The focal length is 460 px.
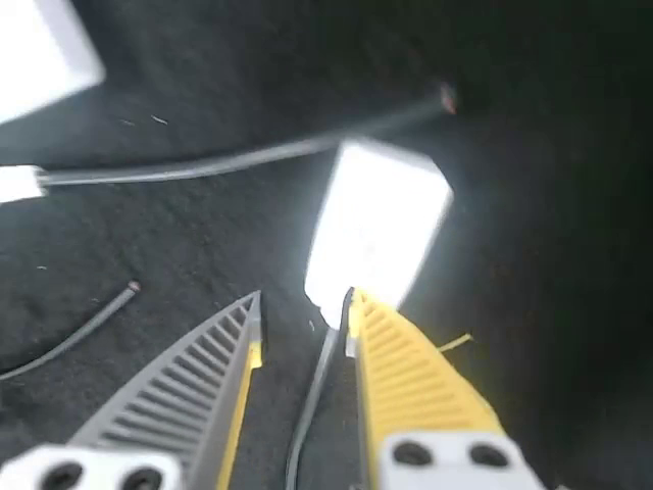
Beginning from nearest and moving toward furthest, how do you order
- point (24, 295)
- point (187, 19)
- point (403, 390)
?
point (403, 390)
point (187, 19)
point (24, 295)

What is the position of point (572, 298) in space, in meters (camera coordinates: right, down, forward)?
(0.088, 0.021, 0.158)

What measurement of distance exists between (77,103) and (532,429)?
19.3 cm

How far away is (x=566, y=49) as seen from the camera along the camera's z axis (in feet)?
0.43

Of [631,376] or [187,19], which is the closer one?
[187,19]

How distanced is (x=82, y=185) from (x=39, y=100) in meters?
0.03

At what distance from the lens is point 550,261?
154mm

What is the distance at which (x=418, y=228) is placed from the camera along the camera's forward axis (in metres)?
0.15

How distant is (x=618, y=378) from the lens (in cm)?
16.7

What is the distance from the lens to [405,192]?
146mm

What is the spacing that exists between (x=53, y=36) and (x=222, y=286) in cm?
8.8

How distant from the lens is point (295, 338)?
0.547 feet

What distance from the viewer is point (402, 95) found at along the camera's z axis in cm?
13.8

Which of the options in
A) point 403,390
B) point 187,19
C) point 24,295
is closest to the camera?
point 403,390

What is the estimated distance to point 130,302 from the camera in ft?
0.54

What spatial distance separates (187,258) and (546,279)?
121mm

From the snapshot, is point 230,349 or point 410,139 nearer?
point 230,349

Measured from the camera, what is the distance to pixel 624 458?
179 millimetres

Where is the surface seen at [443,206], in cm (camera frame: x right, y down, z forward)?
(4.1, -1.0, 14.9)

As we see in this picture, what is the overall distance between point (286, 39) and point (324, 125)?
27mm

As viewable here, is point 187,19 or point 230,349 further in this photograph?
point 187,19

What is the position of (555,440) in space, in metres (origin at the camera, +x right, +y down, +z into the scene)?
(0.091, 0.076, 0.176)

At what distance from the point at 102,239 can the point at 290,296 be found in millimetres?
66
